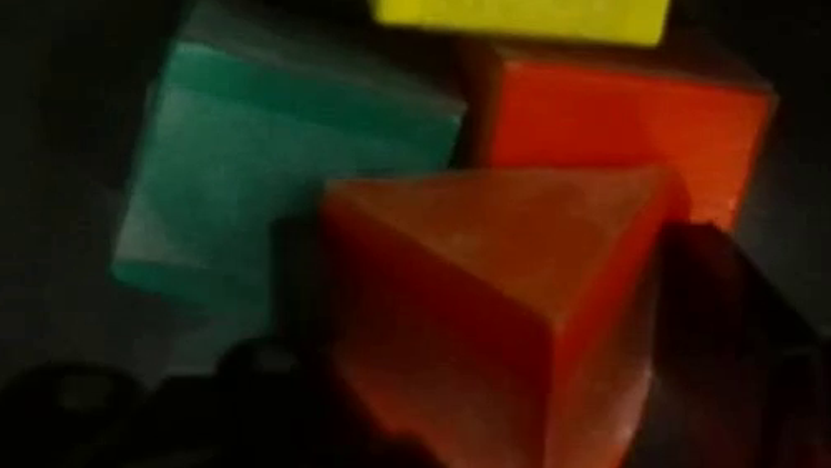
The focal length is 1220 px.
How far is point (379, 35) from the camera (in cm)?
18.0
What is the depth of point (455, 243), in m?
0.147
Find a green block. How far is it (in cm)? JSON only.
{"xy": [294, 107], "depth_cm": 15.9}
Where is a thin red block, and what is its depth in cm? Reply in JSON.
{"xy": [581, 107], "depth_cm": 15.5}
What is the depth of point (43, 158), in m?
0.177
